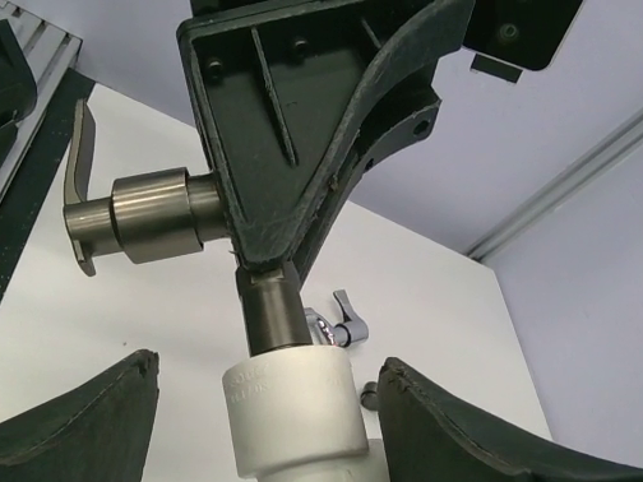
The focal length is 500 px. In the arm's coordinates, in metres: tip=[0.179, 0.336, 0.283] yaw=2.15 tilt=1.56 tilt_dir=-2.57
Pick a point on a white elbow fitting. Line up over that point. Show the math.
White elbow fitting: pixel (292, 404)
Spot straight below the gripper: (264, 365)
Error right in the image ≈ -0.003 m
Error up in the image ≈ -0.023 m
Image right, in the arm's axes = (cos(yaw), sin(yaw)) = (cos(2.15), sin(2.15)) = (-0.547, 0.837)
Image up, in the arm's axes = (-sin(yaw), cos(yaw)) = (-0.837, -0.547)
Move = error right × image right + error up × image up = -0.003 × (-0.547, 0.837) + (-0.023) × (-0.837, -0.547) = (0.021, 0.010) m
New position = tip + move = (0.179, 0.336) + (0.021, 0.010) = (0.200, 0.346) m
Length of the move = √(0.021² + 0.010²) = 0.023 m
Lined up already (within 0.02 m)? 0.023 ≥ 0.02, so no
